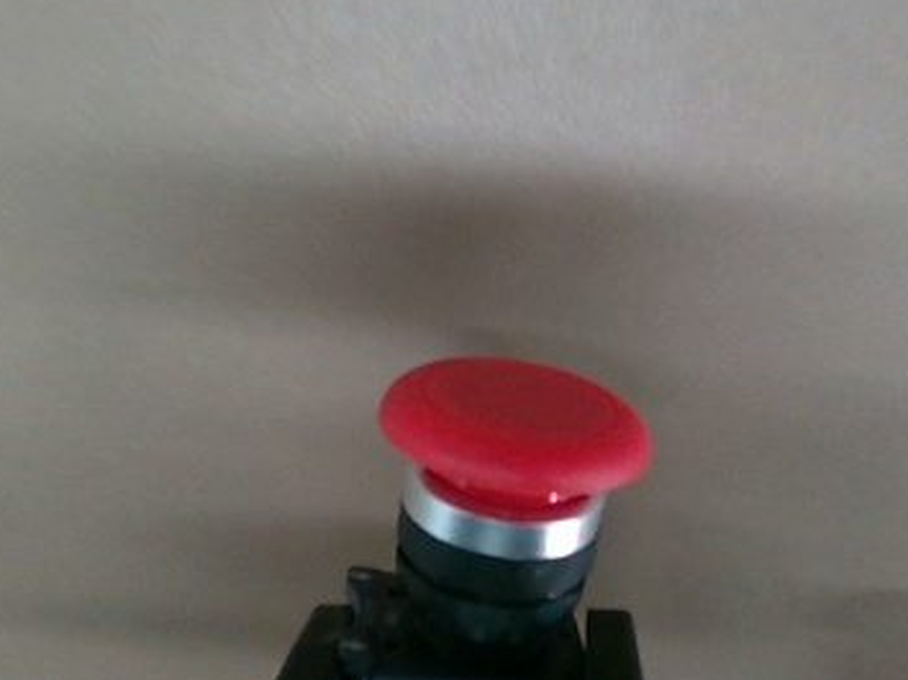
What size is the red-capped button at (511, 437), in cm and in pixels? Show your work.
Actual size: about 3.9 cm
Edge pixels: (388, 437), (650, 437)
Size in pixels = 650 - 388 = 262 px
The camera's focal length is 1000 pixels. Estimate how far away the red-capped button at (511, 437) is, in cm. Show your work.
Depth = focal length * actual size / size in pixels = 1000 * 3.9 / 262 = 14.9 cm
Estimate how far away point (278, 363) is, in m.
0.219
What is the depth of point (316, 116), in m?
0.209
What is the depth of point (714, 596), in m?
0.232
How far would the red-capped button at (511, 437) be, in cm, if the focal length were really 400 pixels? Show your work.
Depth = focal length * actual size / size in pixels = 400 * 3.9 / 262 = 6.0 cm
